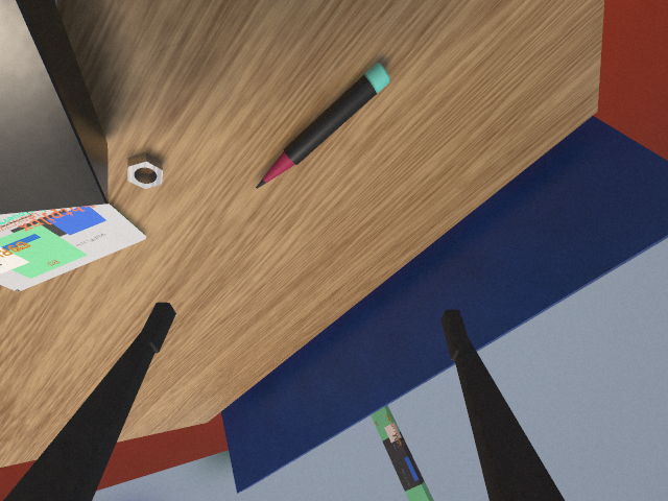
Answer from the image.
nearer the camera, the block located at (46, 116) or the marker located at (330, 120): The block.
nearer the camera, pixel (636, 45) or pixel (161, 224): Pixel (161, 224).
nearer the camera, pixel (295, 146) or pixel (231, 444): Pixel (295, 146).
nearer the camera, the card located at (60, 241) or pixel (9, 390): The card located at (60, 241).
